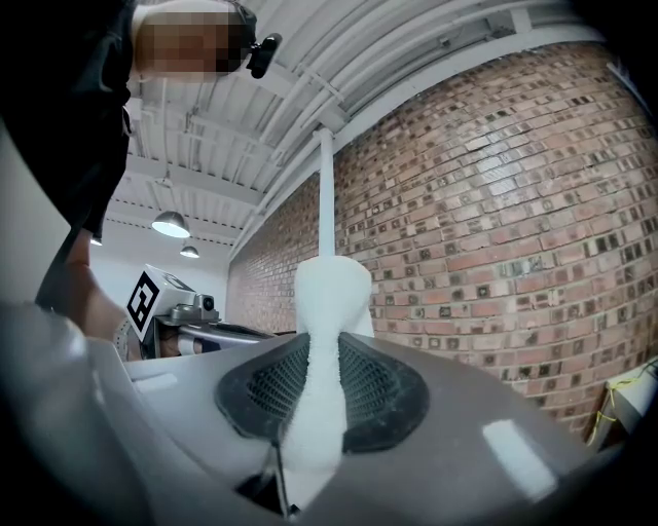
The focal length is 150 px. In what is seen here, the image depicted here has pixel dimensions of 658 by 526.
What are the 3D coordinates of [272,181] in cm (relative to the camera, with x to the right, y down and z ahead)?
(-80.4, -106.0, 193.7)

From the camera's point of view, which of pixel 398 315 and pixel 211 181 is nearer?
pixel 398 315

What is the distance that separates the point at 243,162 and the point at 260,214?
80.5 centimetres

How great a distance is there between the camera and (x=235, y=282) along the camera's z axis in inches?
124.77

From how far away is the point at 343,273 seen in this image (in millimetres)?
128

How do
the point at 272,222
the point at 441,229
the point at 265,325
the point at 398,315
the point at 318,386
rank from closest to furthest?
the point at 318,386 < the point at 441,229 < the point at 398,315 < the point at 265,325 < the point at 272,222

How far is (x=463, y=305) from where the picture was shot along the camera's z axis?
44.0 centimetres

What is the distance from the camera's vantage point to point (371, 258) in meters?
0.780

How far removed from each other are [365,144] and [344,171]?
0.242 m

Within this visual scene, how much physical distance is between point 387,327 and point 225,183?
8.009 ft

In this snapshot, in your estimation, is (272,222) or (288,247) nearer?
(288,247)

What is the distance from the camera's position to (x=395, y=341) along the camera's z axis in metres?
0.603

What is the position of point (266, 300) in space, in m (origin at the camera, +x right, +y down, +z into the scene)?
(-0.754, 0.501, 1.701)

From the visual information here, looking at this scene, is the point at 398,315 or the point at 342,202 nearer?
the point at 398,315

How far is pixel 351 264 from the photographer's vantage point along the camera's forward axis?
135mm

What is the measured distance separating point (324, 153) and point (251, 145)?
0.987 m

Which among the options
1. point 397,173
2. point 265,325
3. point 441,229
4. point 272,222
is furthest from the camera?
point 272,222

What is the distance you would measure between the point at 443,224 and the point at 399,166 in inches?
16.02

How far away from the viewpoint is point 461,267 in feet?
1.543

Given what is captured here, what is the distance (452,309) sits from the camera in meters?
0.465

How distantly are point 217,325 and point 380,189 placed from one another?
892 mm

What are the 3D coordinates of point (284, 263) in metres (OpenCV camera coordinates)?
(-0.470, 0.057, 1.512)

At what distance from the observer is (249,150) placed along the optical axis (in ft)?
4.520
